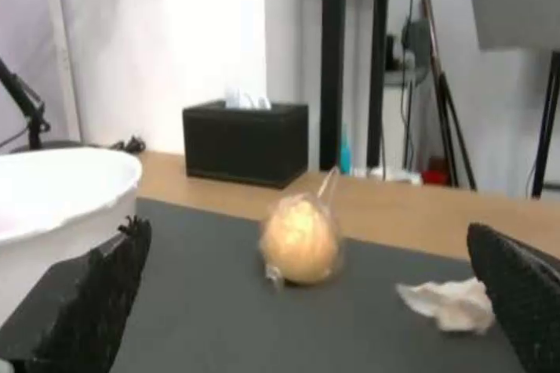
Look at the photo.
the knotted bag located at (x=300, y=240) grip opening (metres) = 0.080
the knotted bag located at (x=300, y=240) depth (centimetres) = 37.4
